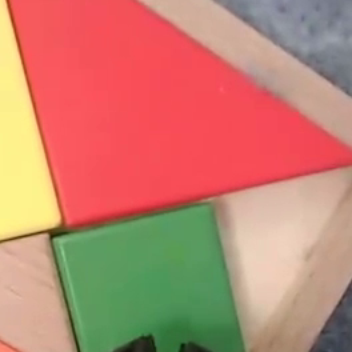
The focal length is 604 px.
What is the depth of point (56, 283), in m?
0.129
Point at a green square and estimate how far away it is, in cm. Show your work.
Location: (147, 280)
Edge pixels: (70, 315), (228, 278)
Size in pixels = √((228 − 70)² + (315 − 278)²) = 162 px
Real size ≈ 3.5 cm
Depth = focal length × real size / size in pixels = 604 × 3.5 / 162 = 13.0 cm
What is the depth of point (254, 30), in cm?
13.2
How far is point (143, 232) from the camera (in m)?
0.129
